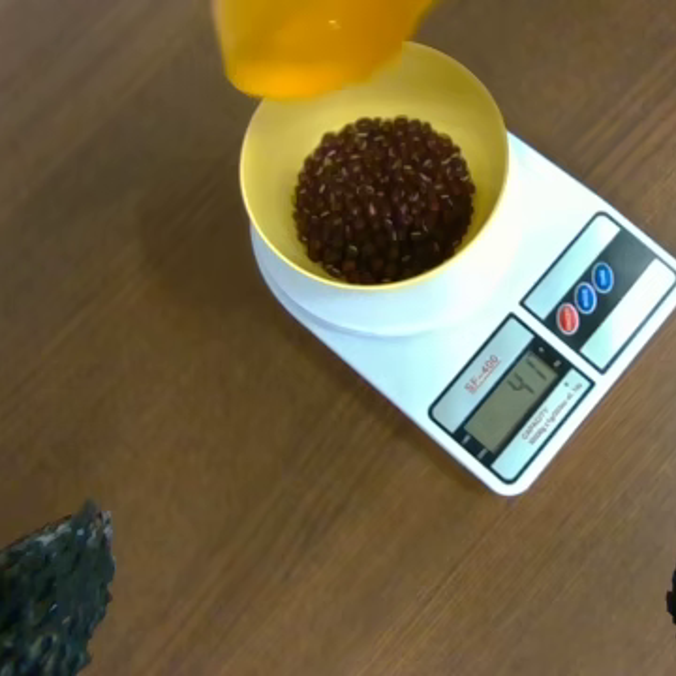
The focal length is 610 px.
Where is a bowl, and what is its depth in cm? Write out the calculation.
Location: (425, 87)
Endpoints: (255, 227), (504, 126)
Size in pixels = sqrt((504 - 255)^2 + (227 - 126)^2) = 269 px
Actual size ≈ 11.9 cm
Distance = focal length * actual size / size in pixels = 610 * 11.9 / 269 = 27.0 cm
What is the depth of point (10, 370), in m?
0.350
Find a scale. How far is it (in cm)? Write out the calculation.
Location: (496, 348)
Endpoints: (370, 381), (555, 166)
Size in pixels = sqrt((555 - 370)^2 + (381 - 166)^2) = 284 px
Actual size ≈ 15.1 cm
Distance = focal length * actual size / size in pixels = 610 * 15.1 / 284 = 32.4 cm
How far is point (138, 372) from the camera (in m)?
0.344
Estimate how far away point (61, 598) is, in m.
0.082
